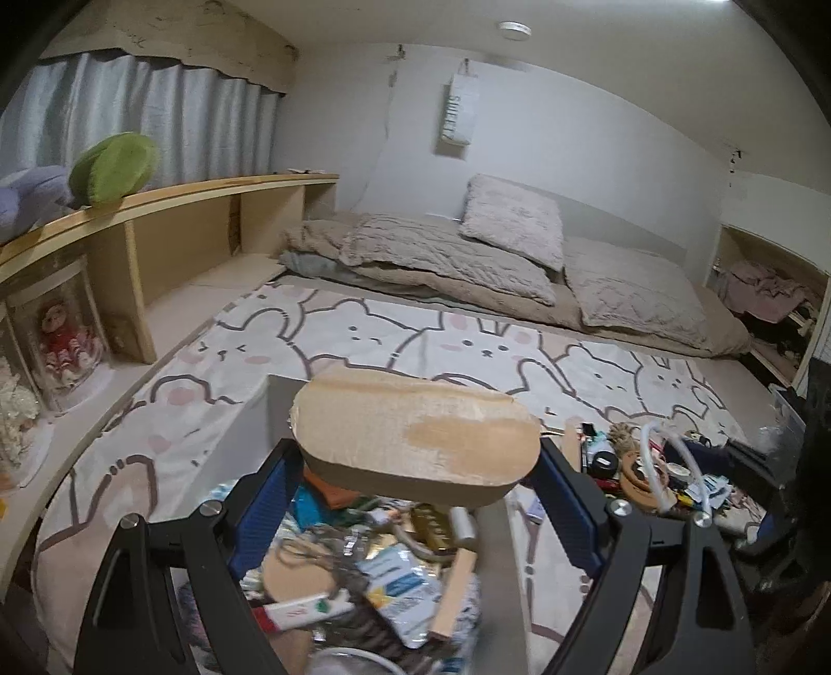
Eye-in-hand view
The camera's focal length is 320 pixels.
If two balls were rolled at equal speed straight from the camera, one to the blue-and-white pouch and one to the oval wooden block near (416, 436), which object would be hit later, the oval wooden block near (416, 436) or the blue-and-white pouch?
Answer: the blue-and-white pouch
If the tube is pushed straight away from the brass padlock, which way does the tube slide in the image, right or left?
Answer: left
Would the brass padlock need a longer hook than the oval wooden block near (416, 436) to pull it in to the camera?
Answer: yes
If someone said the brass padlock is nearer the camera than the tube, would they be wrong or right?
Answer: wrong
